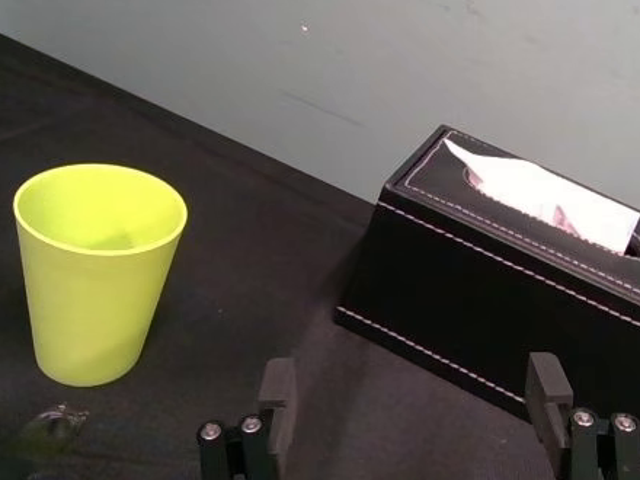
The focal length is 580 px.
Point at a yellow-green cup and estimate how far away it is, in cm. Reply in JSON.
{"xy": [102, 266], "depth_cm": 20.7}
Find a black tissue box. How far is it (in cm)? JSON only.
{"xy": [557, 312], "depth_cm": 28.5}
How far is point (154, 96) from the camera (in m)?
0.826
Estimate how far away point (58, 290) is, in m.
0.213
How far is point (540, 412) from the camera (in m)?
0.160
